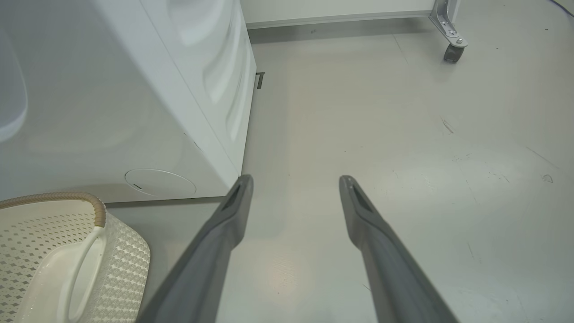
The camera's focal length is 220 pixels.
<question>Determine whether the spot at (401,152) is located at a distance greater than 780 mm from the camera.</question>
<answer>no</answer>
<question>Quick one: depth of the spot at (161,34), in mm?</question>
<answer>around 216 mm</answer>
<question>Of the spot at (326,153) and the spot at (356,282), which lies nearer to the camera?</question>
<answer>the spot at (356,282)</answer>
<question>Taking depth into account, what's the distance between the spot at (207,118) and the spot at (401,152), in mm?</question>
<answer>around 371 mm</answer>
